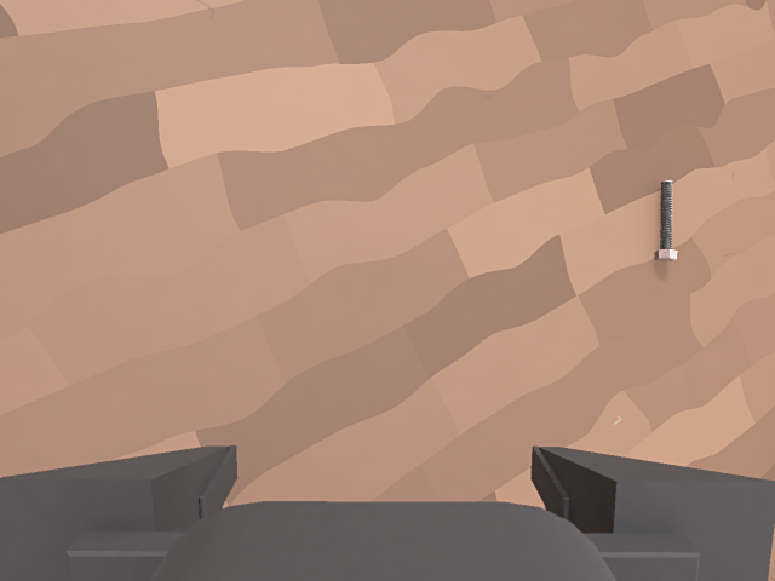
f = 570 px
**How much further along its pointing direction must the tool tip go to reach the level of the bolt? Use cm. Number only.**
12.0

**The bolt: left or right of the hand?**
right

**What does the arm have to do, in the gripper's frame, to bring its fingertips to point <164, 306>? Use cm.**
left by 6.5; up by 3.3; forward by 3.3

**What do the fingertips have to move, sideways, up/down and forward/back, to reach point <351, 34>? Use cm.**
left by 1.2; up by 12.1; forward by 8.1

